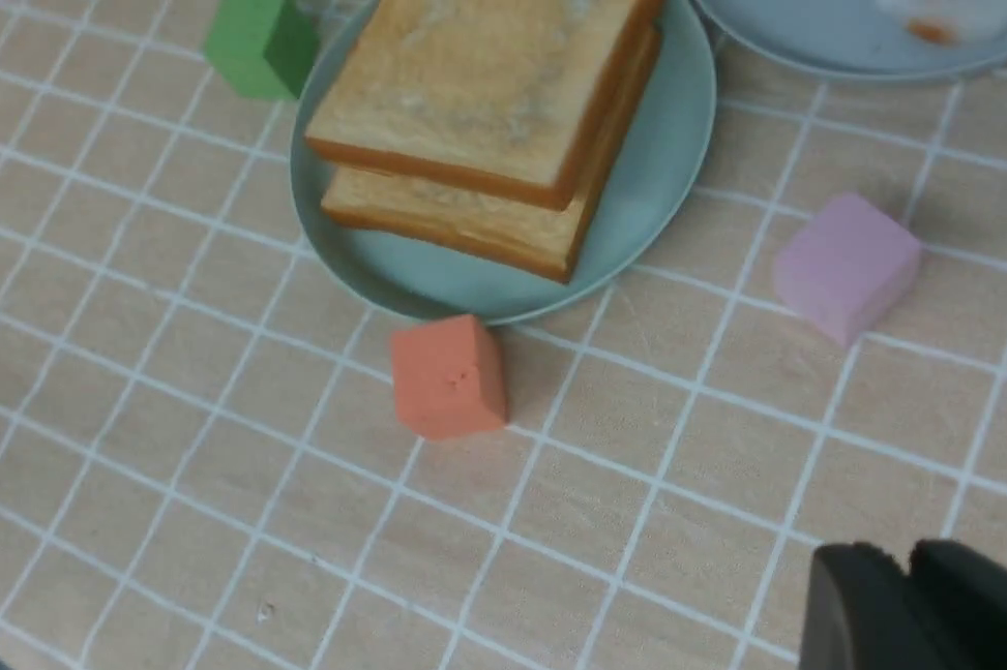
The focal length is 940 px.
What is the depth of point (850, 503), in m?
0.329
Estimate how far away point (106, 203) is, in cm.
46.9
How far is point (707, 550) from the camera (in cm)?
33.6
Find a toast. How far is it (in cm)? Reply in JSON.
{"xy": [465, 104], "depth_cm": 36.7}
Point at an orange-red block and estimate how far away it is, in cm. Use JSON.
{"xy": [450, 404], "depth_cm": 34.6}
